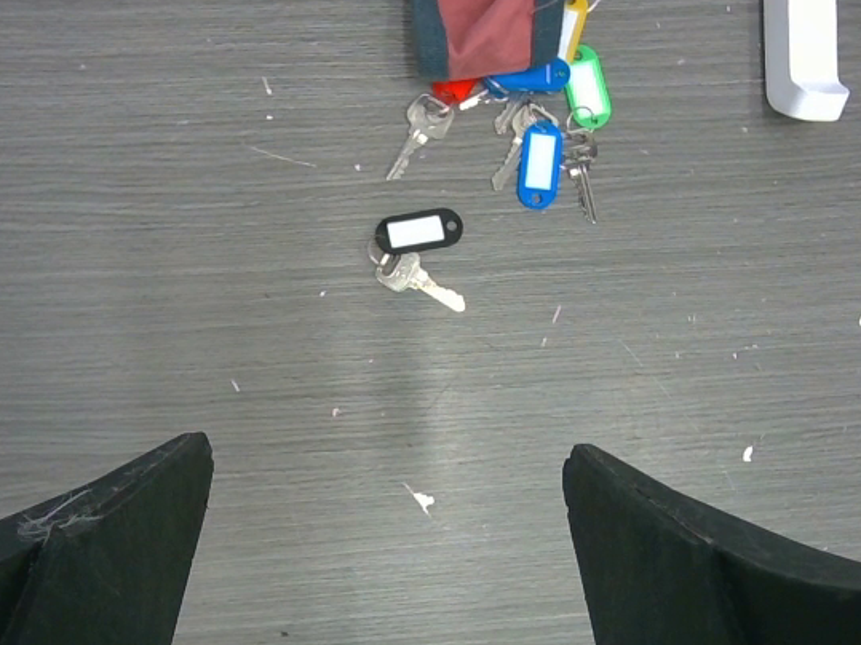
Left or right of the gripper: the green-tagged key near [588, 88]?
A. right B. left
A
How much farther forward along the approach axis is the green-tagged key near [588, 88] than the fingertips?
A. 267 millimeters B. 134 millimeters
A
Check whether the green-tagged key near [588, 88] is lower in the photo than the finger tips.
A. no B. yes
A
